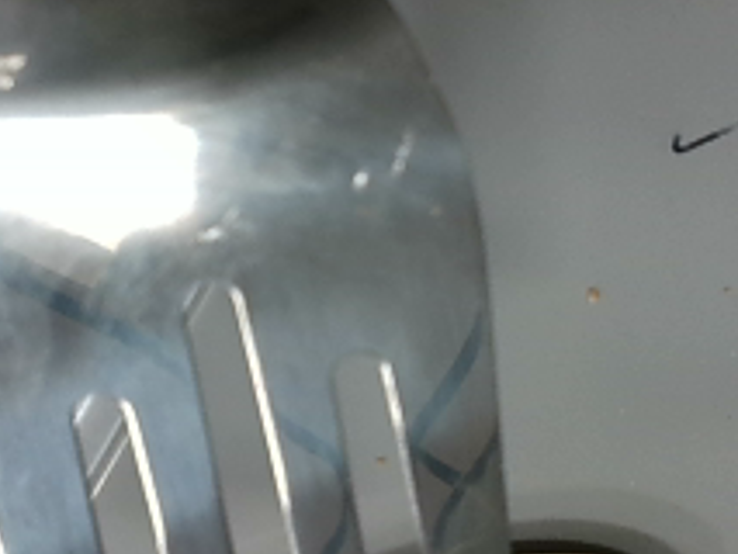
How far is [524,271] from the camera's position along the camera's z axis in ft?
0.61

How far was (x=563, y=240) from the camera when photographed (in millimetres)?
183

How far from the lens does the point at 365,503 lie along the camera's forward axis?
21.0 centimetres

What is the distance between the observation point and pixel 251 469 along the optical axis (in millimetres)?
198

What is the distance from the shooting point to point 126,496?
196mm

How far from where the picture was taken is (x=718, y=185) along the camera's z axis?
0.18 metres

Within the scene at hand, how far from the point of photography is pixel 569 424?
21.0 centimetres

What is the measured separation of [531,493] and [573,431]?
0.058 feet

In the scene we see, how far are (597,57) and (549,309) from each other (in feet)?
0.16

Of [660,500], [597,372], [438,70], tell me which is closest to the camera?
[438,70]

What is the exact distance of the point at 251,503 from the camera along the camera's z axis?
203 millimetres

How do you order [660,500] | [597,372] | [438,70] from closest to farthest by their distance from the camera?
[438,70]
[597,372]
[660,500]

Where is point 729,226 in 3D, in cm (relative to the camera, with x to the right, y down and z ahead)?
(6.3, -0.9, 18.9)

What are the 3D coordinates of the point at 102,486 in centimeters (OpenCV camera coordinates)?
(-4.9, 3.8, 19.3)

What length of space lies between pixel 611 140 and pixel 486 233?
0.082 ft

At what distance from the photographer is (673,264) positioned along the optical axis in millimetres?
191

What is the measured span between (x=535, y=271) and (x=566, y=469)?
52mm

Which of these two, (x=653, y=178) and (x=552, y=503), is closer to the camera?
(x=653, y=178)

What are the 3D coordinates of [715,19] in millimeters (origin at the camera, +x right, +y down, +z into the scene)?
(52, -39, 163)

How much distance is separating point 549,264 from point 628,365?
0.104ft

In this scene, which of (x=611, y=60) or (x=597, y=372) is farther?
(x=597, y=372)

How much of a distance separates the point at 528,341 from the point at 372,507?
0.154 feet
